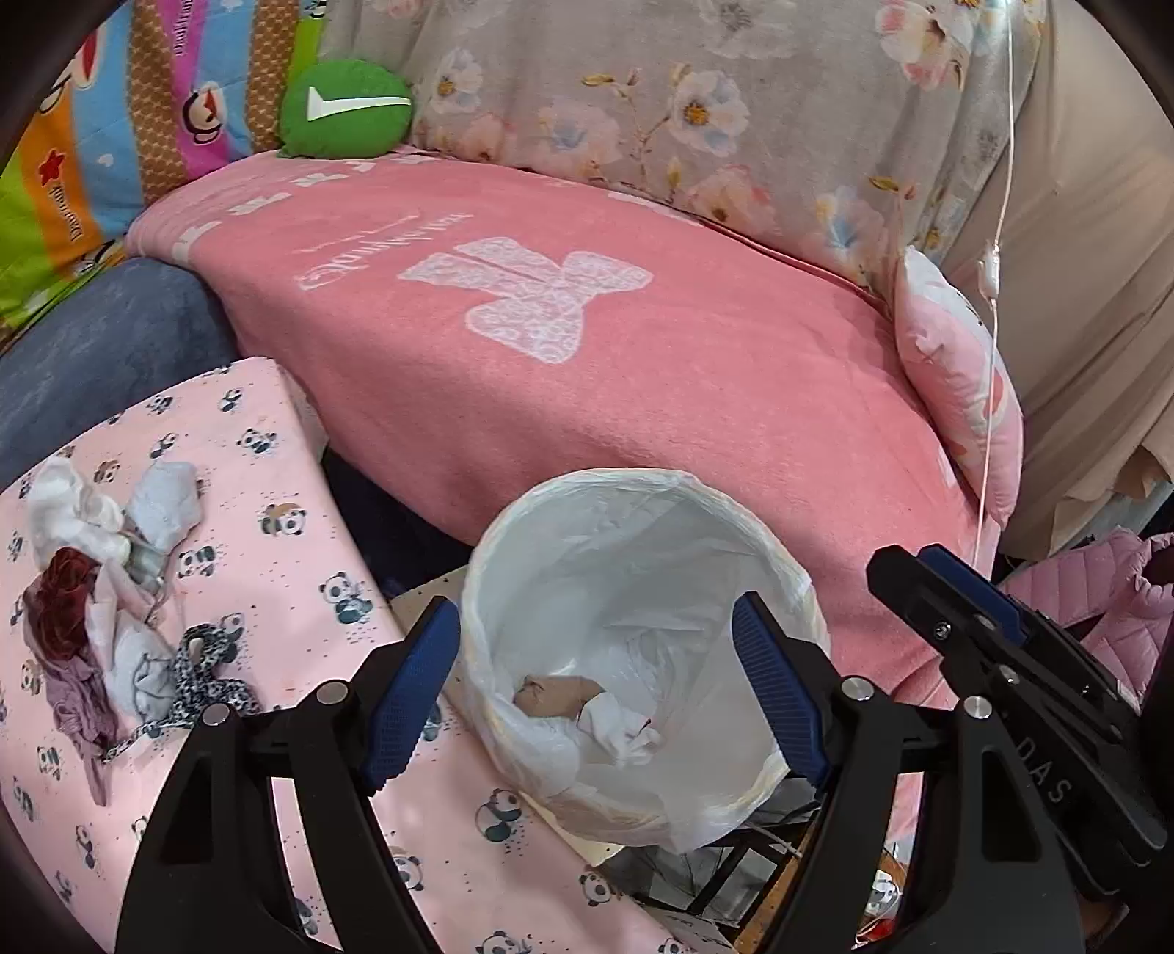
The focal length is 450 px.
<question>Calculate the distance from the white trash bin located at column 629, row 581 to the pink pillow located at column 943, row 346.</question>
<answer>19.1 in</answer>
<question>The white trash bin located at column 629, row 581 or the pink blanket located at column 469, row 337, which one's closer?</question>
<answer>the pink blanket</answer>
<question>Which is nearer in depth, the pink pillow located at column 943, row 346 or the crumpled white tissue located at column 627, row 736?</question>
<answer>the crumpled white tissue</answer>
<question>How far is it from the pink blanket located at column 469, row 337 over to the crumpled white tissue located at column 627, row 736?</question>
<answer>15.0 in</answer>
